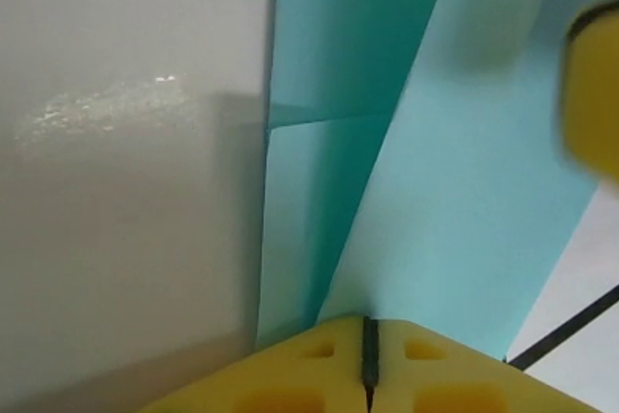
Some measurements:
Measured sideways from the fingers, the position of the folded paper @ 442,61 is 0.5 inches right.
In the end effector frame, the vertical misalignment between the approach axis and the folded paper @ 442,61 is 1.4 inches up.
